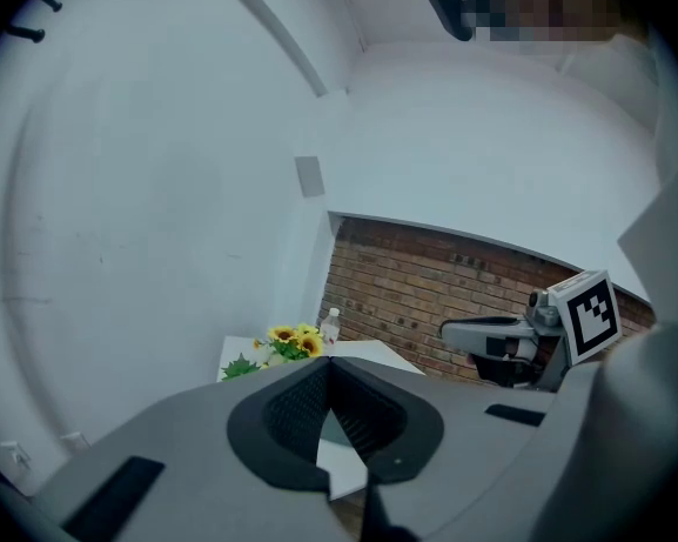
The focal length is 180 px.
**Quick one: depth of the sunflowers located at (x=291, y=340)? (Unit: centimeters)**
In this image, the depth of the sunflowers located at (x=291, y=340) is roughly 48.9 cm.

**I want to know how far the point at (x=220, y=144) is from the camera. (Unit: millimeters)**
The point at (x=220, y=144) appears at a camera distance of 495 mm.

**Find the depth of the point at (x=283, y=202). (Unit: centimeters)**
The point at (x=283, y=202) is at a depth of 87.9 cm.

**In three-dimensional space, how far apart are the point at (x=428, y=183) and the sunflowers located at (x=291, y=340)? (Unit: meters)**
A straight line from the point at (x=428, y=183) to the sunflowers located at (x=291, y=340) would be 0.939 m long.

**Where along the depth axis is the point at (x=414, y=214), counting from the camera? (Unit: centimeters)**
The point at (x=414, y=214) is at a depth of 83.2 cm.

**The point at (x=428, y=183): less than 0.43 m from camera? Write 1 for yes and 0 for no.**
0

